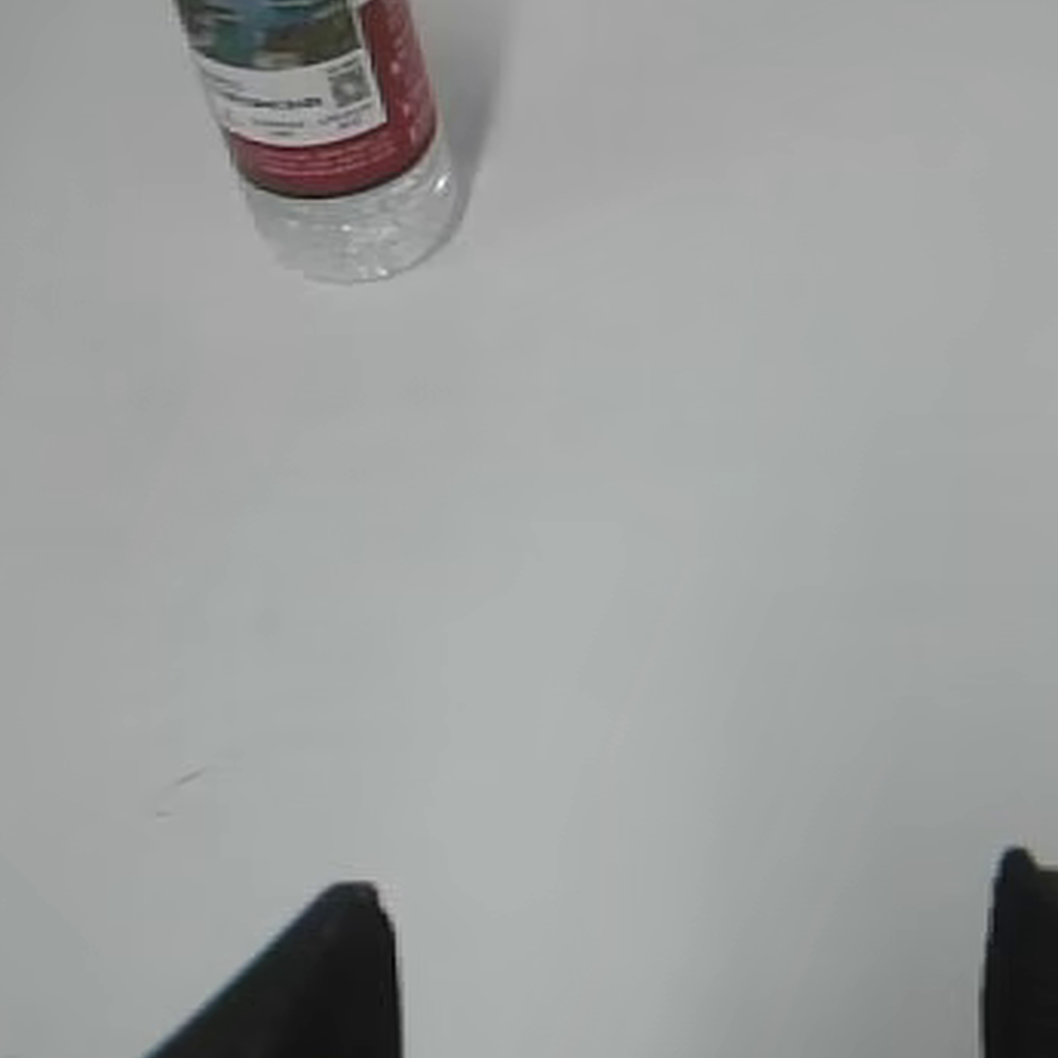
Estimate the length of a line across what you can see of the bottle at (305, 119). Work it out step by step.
Physical span ≈ 5.9 cm
Edge pixels: (228, 140), (429, 86)
Apparent span = √((429 - 228)² + (140 - 86)²) = 208 px
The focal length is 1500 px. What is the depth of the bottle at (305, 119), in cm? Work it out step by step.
Distance = focal length · physical span / apparent span = 1500 · 5.9 / 208 = 42.5 cm
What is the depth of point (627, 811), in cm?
35.9
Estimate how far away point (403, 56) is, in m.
0.425
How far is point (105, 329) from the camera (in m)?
0.458
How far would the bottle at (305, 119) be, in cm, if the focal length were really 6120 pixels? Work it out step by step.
Distance = focal length · physical span / apparent span = 6120 · 5.9 / 208 = 173.6 cm
